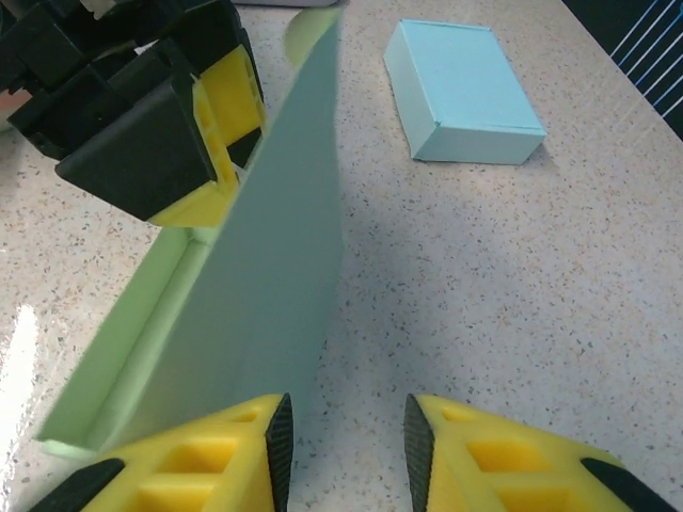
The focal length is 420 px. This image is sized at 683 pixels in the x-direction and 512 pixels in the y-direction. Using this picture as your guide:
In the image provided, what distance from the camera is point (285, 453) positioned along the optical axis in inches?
3.39

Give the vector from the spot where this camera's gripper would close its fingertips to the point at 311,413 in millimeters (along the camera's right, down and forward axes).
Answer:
(-20, 56, 153)

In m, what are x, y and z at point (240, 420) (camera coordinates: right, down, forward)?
(-0.019, 0.030, 0.078)

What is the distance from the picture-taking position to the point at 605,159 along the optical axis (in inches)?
16.44

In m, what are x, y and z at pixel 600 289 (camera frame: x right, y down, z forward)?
(0.206, 0.023, 0.331)

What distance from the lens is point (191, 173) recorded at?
152 mm

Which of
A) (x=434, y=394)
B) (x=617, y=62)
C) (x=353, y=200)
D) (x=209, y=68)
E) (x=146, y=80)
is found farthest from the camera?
(x=617, y=62)

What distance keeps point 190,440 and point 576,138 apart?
0.472m

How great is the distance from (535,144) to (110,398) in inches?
14.52

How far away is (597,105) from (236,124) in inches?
16.93

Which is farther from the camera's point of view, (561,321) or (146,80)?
(561,321)

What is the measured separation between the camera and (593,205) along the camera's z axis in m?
0.380

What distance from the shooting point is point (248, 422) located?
0.249 ft

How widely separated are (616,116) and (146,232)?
0.493 metres

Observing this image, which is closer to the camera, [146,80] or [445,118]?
[146,80]

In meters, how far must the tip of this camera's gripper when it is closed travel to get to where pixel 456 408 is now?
0.025

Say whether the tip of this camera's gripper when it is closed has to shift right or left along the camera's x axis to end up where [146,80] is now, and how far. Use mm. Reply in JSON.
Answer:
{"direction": "left", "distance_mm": 67}

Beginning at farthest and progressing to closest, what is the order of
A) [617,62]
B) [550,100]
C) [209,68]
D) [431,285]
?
[617,62], [550,100], [431,285], [209,68]

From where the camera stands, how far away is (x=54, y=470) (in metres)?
0.209

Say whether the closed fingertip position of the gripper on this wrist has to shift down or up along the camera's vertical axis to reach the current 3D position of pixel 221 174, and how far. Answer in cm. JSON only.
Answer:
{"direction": "up", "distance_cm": 6.8}

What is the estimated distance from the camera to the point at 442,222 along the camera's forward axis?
33.8cm

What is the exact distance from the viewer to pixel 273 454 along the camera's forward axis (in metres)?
0.074

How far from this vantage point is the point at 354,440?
0.796 ft

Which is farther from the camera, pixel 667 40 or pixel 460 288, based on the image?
pixel 667 40

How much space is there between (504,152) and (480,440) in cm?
34.5

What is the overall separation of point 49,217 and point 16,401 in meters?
0.122

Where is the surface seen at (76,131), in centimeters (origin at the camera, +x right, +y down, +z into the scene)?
(-9.5, -4.6, 14.8)
